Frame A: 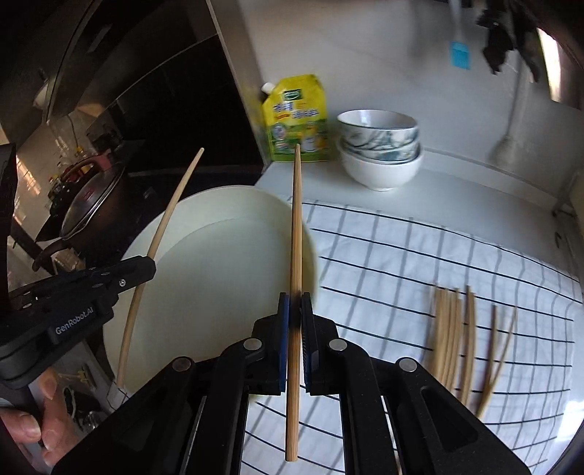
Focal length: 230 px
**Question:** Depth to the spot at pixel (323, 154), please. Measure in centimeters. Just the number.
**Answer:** 40.7

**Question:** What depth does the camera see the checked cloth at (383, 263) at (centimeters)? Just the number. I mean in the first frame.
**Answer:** 26.4

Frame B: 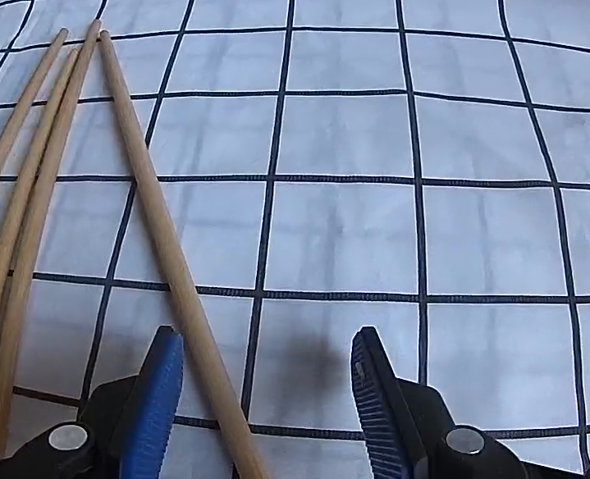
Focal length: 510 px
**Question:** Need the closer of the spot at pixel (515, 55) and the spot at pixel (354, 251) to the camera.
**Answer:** spot at pixel (354, 251)

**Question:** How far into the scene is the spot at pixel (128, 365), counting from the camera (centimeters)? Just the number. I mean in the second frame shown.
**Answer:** 13.6

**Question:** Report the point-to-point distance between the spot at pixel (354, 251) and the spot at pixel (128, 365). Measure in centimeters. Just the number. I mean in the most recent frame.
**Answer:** 7.4

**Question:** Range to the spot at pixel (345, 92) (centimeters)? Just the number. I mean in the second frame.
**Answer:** 17.8

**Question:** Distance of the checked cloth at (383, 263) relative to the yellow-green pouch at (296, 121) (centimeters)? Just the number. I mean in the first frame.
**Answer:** 30.5

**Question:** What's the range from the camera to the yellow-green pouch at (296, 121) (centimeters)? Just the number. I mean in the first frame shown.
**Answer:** 37.8

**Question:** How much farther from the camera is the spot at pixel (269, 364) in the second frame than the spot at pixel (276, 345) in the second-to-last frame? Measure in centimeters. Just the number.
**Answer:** 5.6

